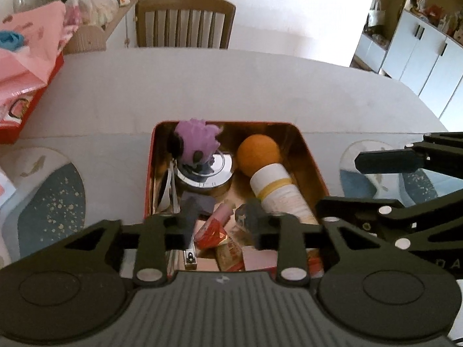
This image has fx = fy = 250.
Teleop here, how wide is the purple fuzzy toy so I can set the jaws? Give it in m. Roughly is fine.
0.05 m
